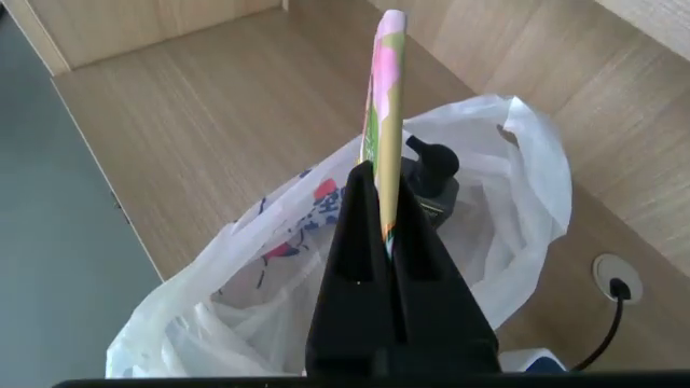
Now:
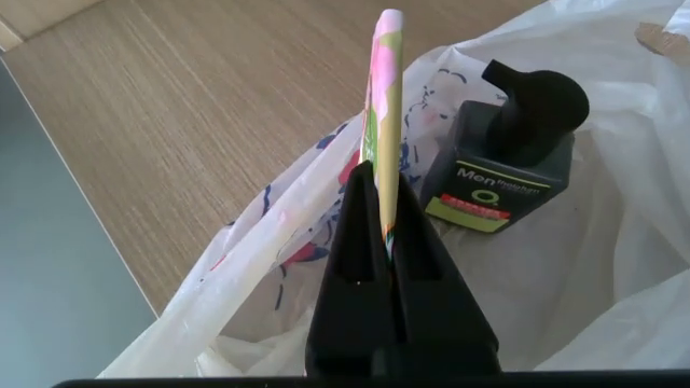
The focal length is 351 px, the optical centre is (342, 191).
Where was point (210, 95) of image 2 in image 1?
[221, 131]
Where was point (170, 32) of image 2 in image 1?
[194, 82]
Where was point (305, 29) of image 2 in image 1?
[296, 95]
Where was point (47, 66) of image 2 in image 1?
[91, 92]
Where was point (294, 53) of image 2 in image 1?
[286, 110]
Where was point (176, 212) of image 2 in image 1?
[187, 212]
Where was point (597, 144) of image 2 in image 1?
[485, 195]
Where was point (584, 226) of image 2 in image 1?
[472, 250]
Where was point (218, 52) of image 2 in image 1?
[229, 101]
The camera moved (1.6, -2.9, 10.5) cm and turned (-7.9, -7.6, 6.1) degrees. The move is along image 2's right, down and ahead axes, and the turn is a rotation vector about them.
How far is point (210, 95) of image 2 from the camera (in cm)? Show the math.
Same point in image 1: (221, 131)
Lens distortion: small
Corrected for the turn = (221, 131) rotated by (7.9, 7.6, -6.1) degrees = (260, 94)
Shift in x = 260 - 210 = 50 px
Pixels from centre = 260 - 342 = -82 px
Depth = (focal length · move right - pixels from centre · move ahead) / shift = (351 · 1.6 - (-82) · 10.5) / 50 = (561.6 - (-861)) / 50 = 1422.6 / 50 = 28.5 cm
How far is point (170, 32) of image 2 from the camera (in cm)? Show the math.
Same point in image 1: (194, 82)
Lens distortion: small
Corrected for the turn = (194, 82) rotated by (7.9, 7.6, -6.1) degrees = (227, 47)
Shift in x = 227 - 170 = 57 px
Pixels from centre = 227 - 342 = -115 px
Depth = (focal length · move right - pixels from centre · move ahead) / shift = (351 · 1.6 - (-115) · 10.5) / 57 = (561.6 - (-1207.5)) / 57 = 1769.1 / 57 = 31.0 cm
